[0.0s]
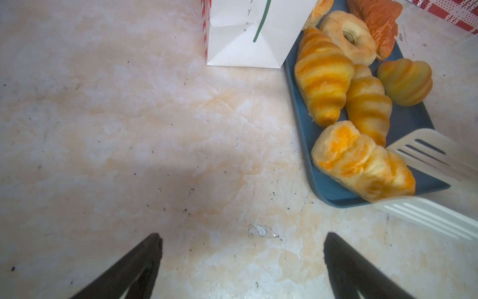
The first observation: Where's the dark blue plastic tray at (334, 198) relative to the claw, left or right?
right

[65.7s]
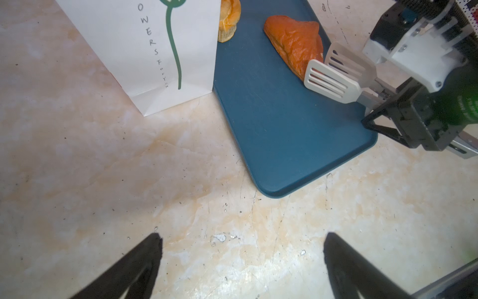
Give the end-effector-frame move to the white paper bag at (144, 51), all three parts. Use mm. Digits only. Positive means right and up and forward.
(-88, +92, +114)

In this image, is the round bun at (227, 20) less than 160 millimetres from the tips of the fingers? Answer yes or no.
No.

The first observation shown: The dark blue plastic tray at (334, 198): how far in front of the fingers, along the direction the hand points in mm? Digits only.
104

